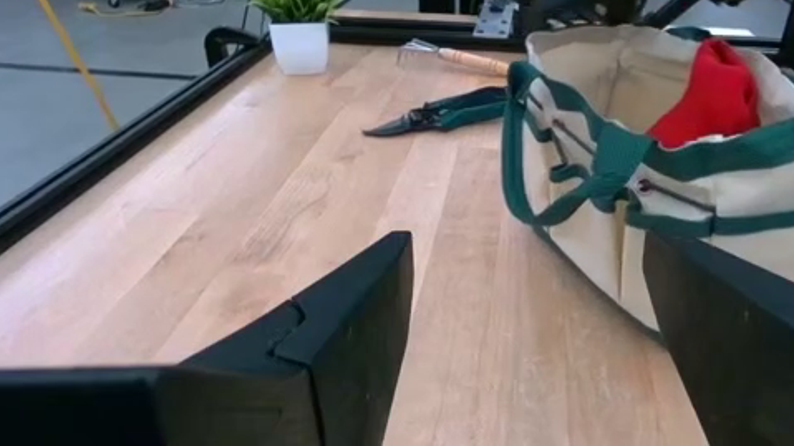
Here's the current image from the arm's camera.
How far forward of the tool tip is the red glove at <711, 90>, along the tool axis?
0.21m in the pointing direction.
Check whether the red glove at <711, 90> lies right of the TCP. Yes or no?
Yes.
